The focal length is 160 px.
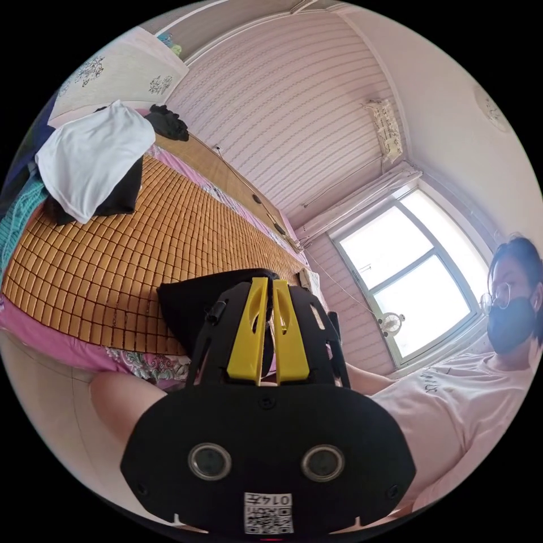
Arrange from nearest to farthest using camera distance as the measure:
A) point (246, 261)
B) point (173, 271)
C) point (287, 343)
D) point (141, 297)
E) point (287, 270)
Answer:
point (287, 343) < point (141, 297) < point (173, 271) < point (246, 261) < point (287, 270)

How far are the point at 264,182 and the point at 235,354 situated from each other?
211.9 cm

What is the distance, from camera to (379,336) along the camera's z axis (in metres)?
1.57

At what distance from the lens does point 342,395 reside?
46 mm

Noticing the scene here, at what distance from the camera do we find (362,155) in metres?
1.71

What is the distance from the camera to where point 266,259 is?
0.95 metres

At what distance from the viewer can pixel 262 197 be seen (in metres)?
1.78

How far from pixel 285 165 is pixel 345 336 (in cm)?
222.8

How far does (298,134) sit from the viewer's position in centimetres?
138.8

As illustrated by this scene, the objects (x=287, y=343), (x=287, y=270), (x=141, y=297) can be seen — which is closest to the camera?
(x=287, y=343)

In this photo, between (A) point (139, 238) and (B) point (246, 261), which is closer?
(A) point (139, 238)

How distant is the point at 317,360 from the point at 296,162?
2176 mm

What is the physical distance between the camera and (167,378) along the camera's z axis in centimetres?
26.7

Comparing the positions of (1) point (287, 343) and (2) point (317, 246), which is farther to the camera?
(2) point (317, 246)

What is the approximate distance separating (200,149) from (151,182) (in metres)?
1.01

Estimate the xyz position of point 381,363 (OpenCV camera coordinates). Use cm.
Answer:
(122.5, 100.8, 143.7)

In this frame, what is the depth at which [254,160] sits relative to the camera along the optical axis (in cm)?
154.6

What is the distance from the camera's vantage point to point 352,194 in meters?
2.11

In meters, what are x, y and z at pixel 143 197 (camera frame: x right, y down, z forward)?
(-0.465, -0.280, 0.402)

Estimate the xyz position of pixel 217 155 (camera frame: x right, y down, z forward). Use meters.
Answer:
(-0.611, -1.268, 1.327)

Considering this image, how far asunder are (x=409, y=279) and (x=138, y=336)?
250.8 cm

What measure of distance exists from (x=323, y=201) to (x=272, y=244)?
1.56m

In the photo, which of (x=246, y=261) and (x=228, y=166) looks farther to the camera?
(x=228, y=166)
